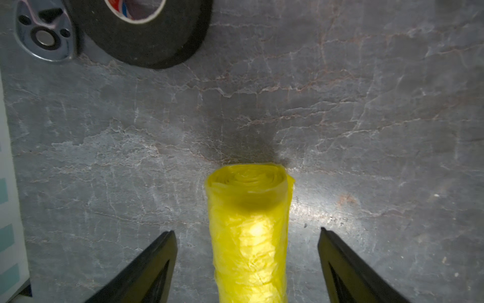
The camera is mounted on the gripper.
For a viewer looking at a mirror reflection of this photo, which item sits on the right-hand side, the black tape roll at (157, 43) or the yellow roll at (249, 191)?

The black tape roll.

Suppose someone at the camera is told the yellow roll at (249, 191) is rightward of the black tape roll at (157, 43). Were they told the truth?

Yes.

